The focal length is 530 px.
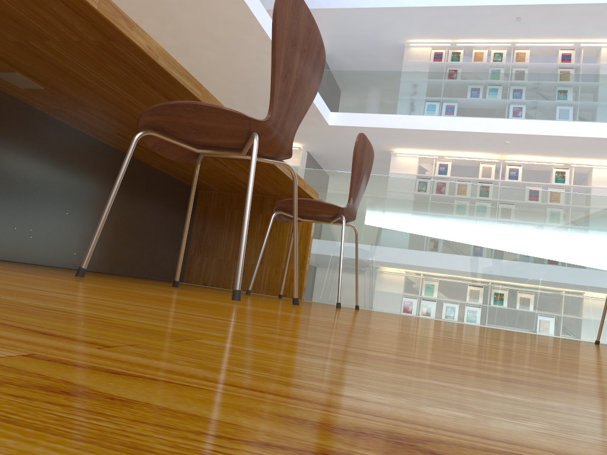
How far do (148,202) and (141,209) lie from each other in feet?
0.21

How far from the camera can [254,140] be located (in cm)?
111

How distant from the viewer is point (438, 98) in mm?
8072

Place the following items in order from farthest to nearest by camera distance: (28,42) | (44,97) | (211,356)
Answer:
(44,97) → (28,42) → (211,356)

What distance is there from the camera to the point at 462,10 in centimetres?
824

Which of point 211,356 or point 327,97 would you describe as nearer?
point 211,356

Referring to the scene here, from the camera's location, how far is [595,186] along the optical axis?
27.2 feet

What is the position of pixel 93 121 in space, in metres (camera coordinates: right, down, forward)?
(-0.78, -0.40, 1.96)

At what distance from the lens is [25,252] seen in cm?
192

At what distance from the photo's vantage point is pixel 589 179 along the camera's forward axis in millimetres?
8496

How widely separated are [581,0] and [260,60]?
4822 millimetres

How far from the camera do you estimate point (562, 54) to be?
8.76 m

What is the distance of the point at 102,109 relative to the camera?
71.2 inches

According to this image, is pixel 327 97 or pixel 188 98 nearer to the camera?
pixel 188 98

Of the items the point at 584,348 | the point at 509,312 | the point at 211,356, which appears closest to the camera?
the point at 211,356

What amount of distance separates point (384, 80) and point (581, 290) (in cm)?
623

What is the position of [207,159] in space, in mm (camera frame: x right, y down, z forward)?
(-423, -300, 2322)

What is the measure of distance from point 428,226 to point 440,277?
0.29m

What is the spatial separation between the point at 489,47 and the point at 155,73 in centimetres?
895

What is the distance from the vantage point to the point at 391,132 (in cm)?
828

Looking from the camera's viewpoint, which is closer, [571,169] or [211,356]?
[211,356]

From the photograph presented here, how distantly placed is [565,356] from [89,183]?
6.67 feet

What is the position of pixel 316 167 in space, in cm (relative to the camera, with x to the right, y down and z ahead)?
(27, -123, 1076)
